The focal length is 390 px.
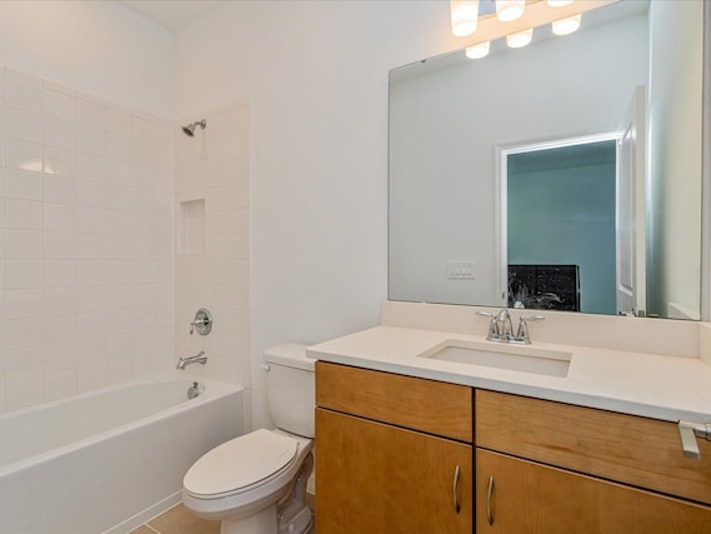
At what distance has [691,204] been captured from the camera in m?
1.17

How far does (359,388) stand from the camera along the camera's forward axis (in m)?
1.21

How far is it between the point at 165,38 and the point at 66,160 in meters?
1.07

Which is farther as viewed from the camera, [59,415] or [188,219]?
[188,219]

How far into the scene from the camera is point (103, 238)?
2254 millimetres

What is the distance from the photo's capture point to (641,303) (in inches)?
49.5

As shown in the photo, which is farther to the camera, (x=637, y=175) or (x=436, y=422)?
(x=637, y=175)

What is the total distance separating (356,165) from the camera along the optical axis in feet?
6.05

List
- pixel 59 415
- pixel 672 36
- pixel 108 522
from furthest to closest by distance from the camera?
pixel 59 415
pixel 108 522
pixel 672 36

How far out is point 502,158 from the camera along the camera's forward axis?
1.51 meters

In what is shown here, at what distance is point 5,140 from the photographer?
1888mm

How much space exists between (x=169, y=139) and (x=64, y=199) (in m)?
0.76

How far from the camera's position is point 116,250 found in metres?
2.31

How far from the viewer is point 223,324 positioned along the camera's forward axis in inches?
91.6

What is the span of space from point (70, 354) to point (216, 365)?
76 centimetres

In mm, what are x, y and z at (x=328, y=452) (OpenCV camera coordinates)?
(-90, 603, 1273)

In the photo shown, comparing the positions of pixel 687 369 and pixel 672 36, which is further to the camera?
pixel 672 36

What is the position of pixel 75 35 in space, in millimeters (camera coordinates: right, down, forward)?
(-1528, -1262, 2133)

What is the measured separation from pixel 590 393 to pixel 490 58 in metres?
1.27

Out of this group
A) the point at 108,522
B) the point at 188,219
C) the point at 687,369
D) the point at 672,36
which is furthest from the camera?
the point at 188,219

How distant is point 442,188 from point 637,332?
0.86m

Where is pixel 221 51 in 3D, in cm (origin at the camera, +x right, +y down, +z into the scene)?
(-80, -129, 235)

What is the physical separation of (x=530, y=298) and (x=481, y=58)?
3.11ft
